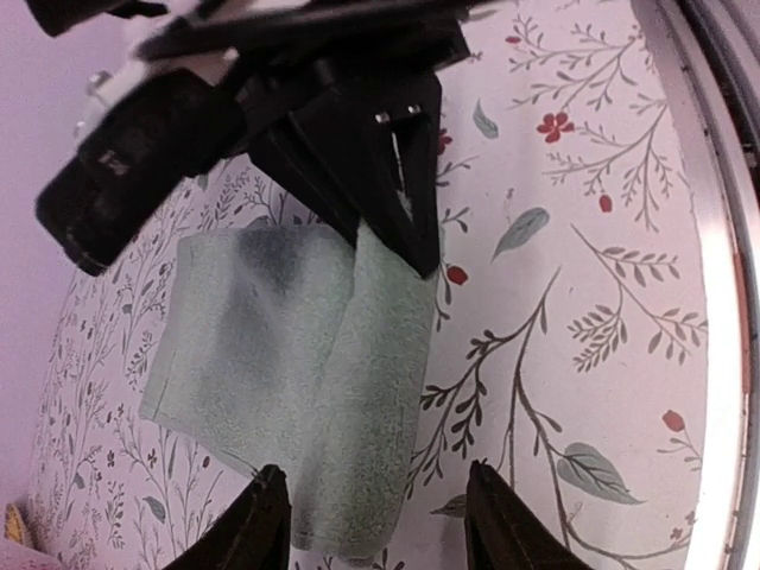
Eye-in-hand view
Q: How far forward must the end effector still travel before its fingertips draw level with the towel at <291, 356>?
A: 92 mm from the fingertips.
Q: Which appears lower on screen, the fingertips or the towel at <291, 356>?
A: In the image, the fingertips appear lower than the towel at <291, 356>.
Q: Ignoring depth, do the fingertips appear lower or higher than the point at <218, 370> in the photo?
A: In the photo, the fingertips appear lower than the point at <218, 370>.
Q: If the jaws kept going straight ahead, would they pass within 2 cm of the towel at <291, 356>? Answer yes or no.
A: no
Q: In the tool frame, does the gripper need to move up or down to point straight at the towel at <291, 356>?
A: You'd move down.
